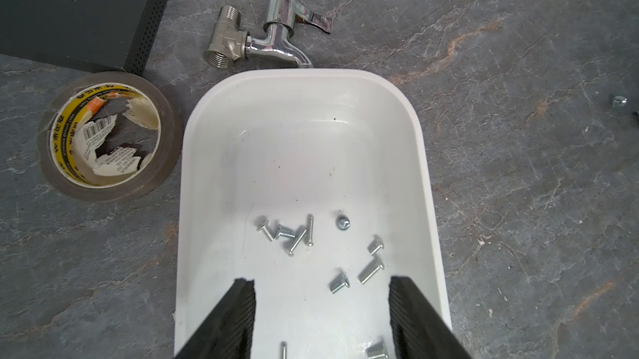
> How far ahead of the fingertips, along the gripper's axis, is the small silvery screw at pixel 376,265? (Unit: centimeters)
9.4 cm
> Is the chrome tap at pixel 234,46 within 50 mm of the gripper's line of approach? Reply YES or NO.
NO
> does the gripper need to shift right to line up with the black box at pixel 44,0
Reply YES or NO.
NO
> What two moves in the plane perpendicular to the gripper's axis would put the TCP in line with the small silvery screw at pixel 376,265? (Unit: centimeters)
Right by 4.9 cm and down by 9.6 cm
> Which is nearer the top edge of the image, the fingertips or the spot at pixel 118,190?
The spot at pixel 118,190
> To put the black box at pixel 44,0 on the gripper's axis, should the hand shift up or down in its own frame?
Up
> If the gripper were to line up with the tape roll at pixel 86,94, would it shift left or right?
Left
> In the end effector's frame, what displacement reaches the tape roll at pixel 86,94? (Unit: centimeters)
Left by 18.9 cm, up by 2.5 cm and forward by 14.8 cm
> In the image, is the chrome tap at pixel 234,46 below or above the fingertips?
Above
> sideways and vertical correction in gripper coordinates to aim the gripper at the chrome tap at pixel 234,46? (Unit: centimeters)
Left by 7.4 cm and up by 5.5 cm
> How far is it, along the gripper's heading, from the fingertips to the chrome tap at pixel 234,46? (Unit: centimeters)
18.4 cm
